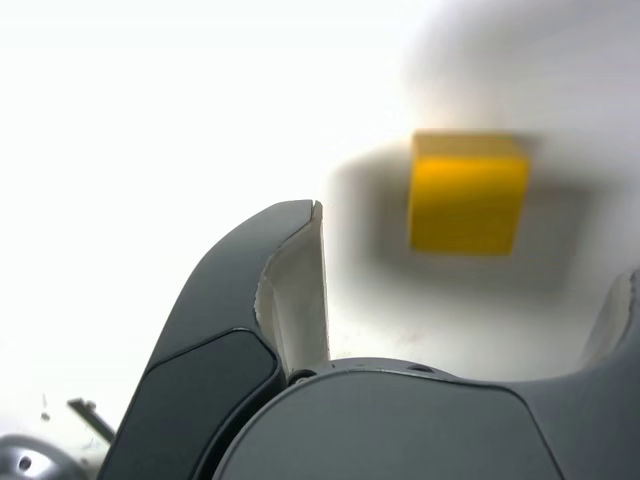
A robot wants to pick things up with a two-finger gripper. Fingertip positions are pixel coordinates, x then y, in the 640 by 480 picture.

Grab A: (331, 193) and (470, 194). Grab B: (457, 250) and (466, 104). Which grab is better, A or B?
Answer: B

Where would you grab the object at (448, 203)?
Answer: [[383, 181], [530, 188]]

